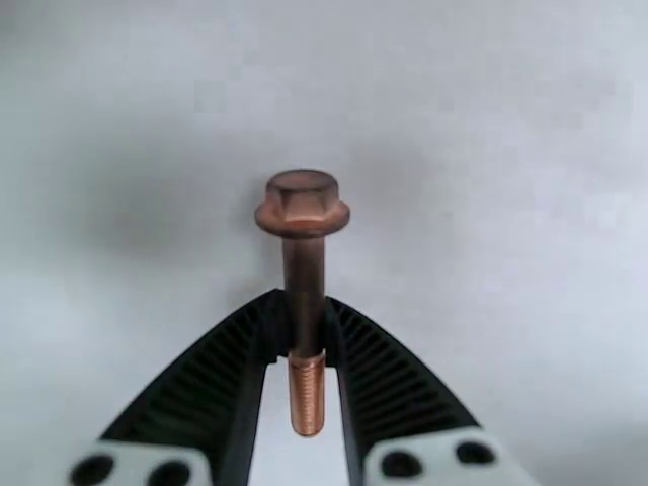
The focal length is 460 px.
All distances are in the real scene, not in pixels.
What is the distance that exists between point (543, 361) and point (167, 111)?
17.1 centimetres

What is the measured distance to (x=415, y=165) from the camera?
0.462 feet

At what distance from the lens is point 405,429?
0.283 feet

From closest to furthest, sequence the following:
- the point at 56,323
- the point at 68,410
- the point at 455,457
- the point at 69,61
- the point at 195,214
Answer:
the point at 455,457 → the point at 69,61 → the point at 195,214 → the point at 56,323 → the point at 68,410

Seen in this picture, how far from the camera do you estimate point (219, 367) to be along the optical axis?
10.0 centimetres

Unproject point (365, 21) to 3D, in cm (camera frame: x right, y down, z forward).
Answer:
(1.1, -5.7, 11.9)

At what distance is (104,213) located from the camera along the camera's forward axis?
0.15m

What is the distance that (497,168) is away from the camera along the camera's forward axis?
142 mm

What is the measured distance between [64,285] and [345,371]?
0.380 ft

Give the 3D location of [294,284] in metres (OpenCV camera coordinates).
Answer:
(-0.008, 0.011, 0.123)

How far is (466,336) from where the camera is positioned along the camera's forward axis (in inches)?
7.13

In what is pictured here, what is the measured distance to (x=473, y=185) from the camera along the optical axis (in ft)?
0.47

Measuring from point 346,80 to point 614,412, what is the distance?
194mm

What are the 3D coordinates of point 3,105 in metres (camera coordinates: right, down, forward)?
(-0.091, -0.039, 0.129)

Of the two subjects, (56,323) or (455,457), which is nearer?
(455,457)

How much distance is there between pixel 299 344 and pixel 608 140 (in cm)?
11.0

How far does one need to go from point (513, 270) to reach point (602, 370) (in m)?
0.07

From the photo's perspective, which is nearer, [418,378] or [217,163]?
[418,378]

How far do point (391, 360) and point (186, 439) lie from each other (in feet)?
0.16

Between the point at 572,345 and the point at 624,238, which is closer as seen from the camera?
the point at 624,238

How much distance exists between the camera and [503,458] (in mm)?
75

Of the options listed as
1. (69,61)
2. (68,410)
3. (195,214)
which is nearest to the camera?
(69,61)

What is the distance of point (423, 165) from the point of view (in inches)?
5.54
